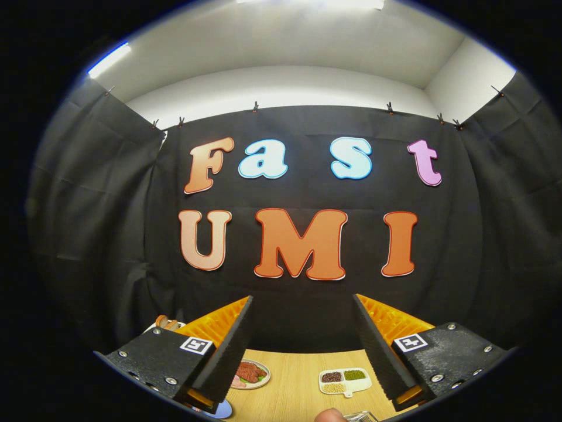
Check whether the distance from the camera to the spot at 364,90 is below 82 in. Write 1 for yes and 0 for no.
1
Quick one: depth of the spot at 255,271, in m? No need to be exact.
About 0.74 m
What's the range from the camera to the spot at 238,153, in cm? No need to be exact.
About 91 cm
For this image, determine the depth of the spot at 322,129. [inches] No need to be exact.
About 33 in
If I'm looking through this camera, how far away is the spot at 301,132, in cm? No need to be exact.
About 86 cm
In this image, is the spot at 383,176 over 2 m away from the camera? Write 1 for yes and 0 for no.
0
